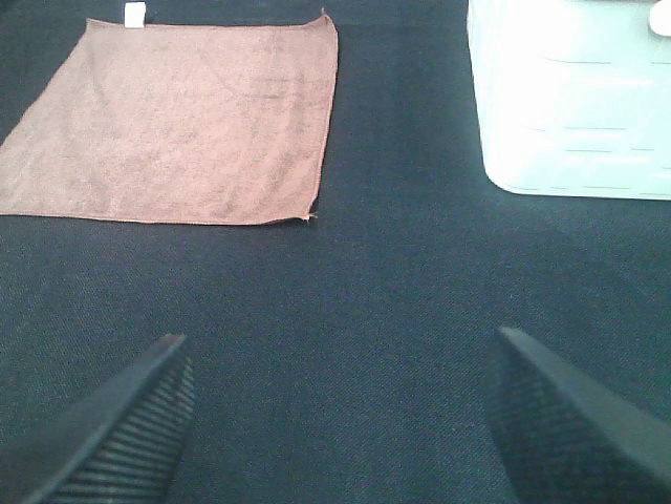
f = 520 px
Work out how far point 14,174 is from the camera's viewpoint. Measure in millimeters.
Approximately 515 millimeters.
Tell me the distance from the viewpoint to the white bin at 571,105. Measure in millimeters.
Approximately 399 millimeters.
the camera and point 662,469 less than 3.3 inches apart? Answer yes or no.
Yes.
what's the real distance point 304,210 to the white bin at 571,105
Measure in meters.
Roughly 0.234 meters.
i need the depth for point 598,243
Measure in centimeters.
It's about 45.0 centimeters away.
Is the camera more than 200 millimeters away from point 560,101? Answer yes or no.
Yes.
